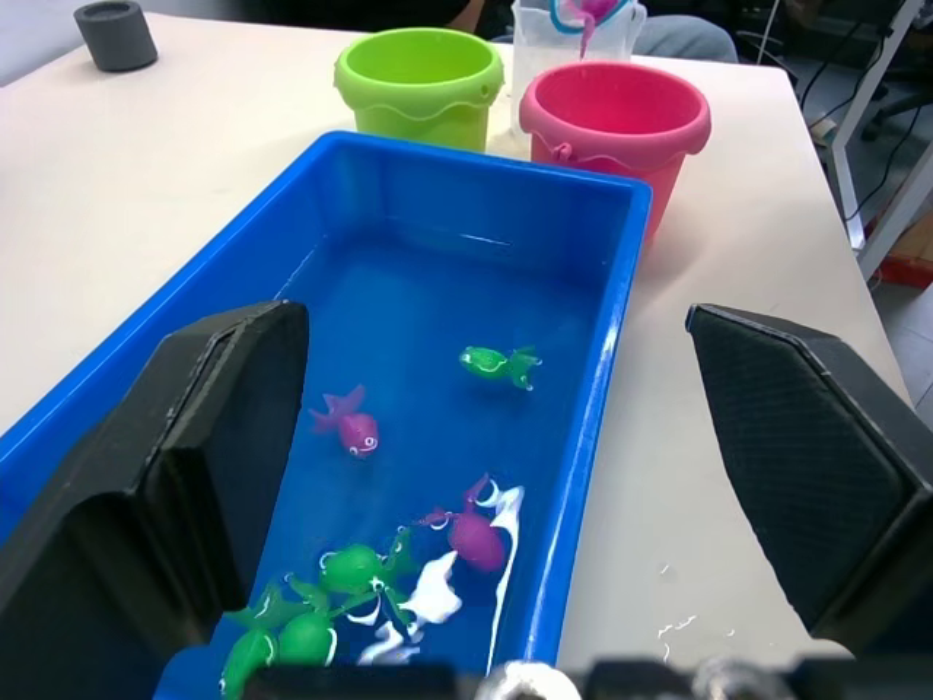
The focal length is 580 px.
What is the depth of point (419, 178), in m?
0.335
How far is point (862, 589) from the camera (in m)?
0.064
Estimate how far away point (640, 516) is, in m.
0.245
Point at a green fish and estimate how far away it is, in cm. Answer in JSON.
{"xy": [487, 363], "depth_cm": 28.2}
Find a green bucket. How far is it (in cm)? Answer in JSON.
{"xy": [423, 86], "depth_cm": 35.2}
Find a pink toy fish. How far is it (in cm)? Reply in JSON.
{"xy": [357, 429], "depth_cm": 26.7}
